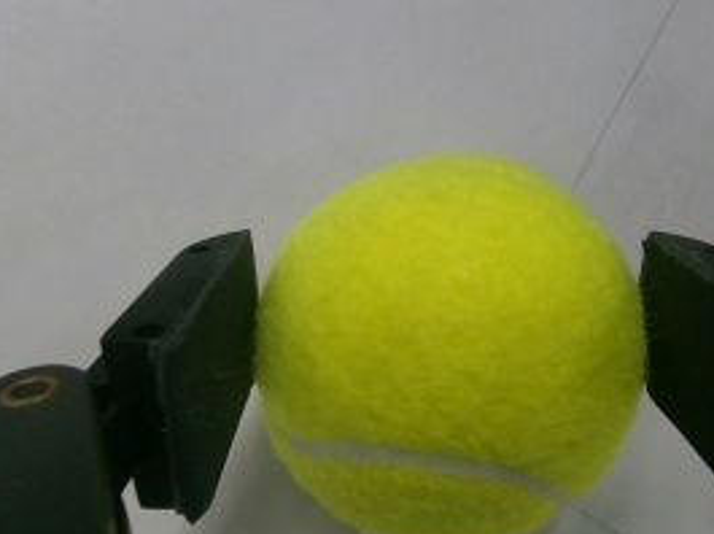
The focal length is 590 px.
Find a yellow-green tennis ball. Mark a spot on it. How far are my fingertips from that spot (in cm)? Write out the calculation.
Where the fingertips would meet: pixel (435, 298), depth ≈ 10.8 cm
Yellow-green tennis ball: pixel (451, 343), depth ≈ 6.8 cm
Forward = object depth - fingertip depth = 6.8 - 10.8 = -4.0 cm
Right of the fingertips ≈ 0.0 cm
Down from the fingertips ≈ 0.7 cm
Straight-line distance = sqrt(forward^2 + right^2 + down^2) = sqrt((-4.0)^2 + 0.0^2 + 0.7^2) = 4.1 cm
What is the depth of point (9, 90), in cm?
14.5
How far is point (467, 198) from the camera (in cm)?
7.5
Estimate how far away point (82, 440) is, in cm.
6.4
